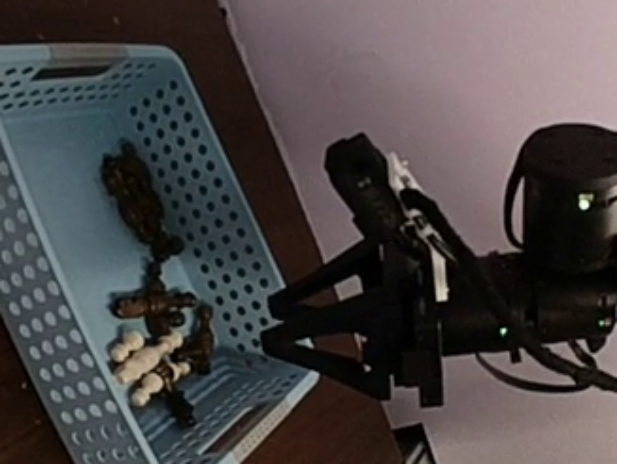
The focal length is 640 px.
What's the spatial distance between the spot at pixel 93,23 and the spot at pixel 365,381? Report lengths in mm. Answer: It's about 420 mm.
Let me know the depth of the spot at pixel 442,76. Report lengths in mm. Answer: It's about 739 mm away.
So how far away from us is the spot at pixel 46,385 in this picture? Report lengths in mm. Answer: Around 362 mm.
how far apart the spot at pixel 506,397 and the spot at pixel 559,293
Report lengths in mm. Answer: Around 480 mm, point to point.
